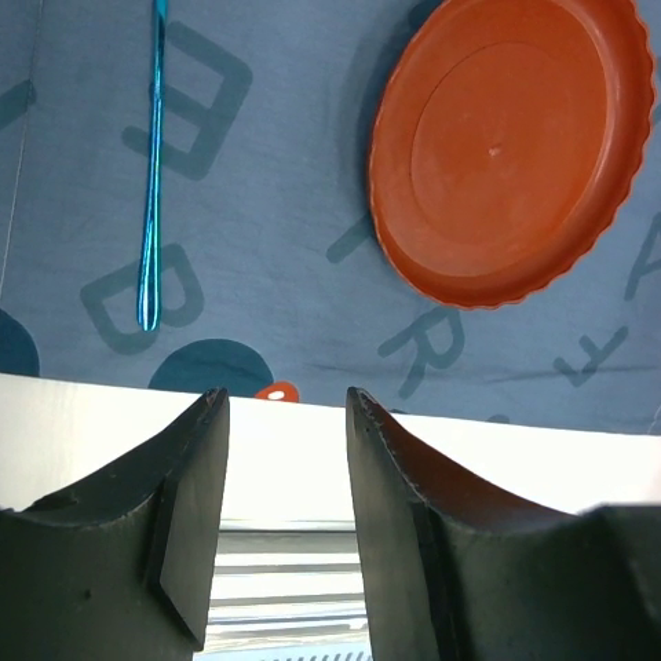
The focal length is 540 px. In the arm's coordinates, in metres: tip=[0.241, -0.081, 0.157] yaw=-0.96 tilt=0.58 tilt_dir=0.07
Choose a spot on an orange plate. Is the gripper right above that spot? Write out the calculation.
Orange plate: at (512, 130)
Spot straight below the gripper: (199, 272)
Gap right in the image ≈ 0.175 m
Gap up in the image ≈ 0.067 m
Image right, in the arm's axes = (cos(yaw), sin(yaw)) = (cos(-0.96), sin(-0.96)) = (0.574, -0.819)
Image up, in the arm's axes = (-sin(yaw), cos(yaw)) = (0.819, 0.574)
Move = gap right × image right + gap up × image up = 0.175 × (0.574, -0.819) + 0.067 × (0.819, 0.574) = (0.155, -0.105) m
Target = tip + move = (0.241, -0.081) + (0.155, -0.105) = (0.396, -0.186) m
Distance to move = √(0.155² + (-0.105)²) = 0.187 m
Lined up (within 0.02 m)? 0.187 ≥ 0.02, so no
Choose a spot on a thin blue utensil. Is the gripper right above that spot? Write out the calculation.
Thin blue utensil: at (152, 269)
Spot straight below the gripper: (199, 272)
Gap right in the image ≈ -0.023 m
Gap up in the image ≈ 0.004 m
Image right, in the arm's axes = (cos(yaw), sin(yaw)) = (cos(-0.96), sin(-0.96)) = (0.574, -0.819)
Image up, in the arm's axes = (-sin(yaw), cos(yaw)) = (0.819, 0.574)
Move = gap right × image right + gap up × image up = -0.023 × (0.574, -0.819) + 0.004 × (0.819, 0.574) = (-0.010, 0.021) m
Target = tip + move = (0.241, -0.081) + (-0.010, 0.021) = (0.231, -0.060) m
Distance to move = √((-0.010)² + 0.021²) = 0.023 m
Lined up (within 0.02 m)? 0.023 ≥ 0.02, so no
